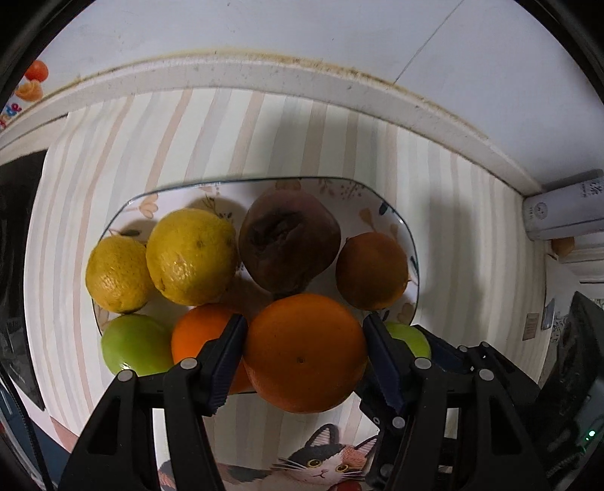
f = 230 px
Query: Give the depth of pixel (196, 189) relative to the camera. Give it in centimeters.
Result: Roughly 15.5 cm
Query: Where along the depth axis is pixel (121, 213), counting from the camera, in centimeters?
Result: Roughly 14.3 cm
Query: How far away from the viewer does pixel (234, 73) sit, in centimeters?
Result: Roughly 16.4 cm
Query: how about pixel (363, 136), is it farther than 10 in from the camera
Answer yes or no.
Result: No
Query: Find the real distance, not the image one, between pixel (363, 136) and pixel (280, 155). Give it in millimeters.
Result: Roughly 89 mm
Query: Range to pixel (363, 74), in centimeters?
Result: Roughly 16.4 cm
